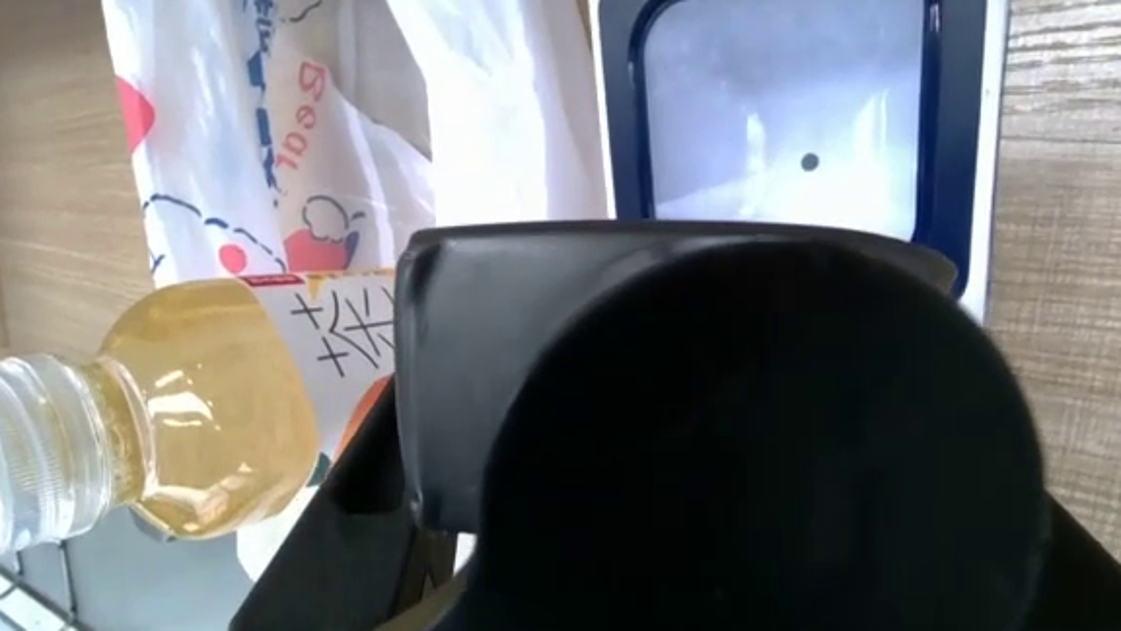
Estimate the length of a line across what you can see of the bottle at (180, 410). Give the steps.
True size ≈ 6.1 cm
Edges: (170, 287), (191, 536)
Apparent size = √((191 − 170)² + (536 − 287)²) = 250 px
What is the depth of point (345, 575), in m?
0.072
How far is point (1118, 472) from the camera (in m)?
0.191
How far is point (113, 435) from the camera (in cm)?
13.1
